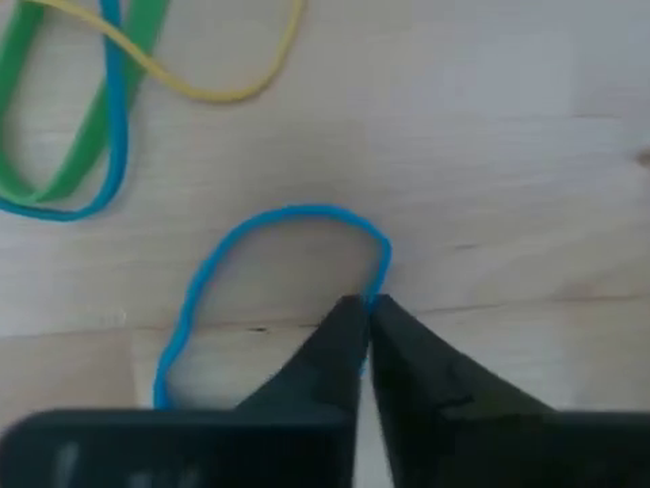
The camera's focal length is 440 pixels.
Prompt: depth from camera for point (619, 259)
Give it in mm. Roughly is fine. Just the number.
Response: 103

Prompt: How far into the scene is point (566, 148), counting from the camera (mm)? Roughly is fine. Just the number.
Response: 98

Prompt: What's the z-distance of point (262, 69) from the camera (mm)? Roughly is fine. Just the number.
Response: 89

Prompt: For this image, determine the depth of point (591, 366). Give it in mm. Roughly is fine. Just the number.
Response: 107

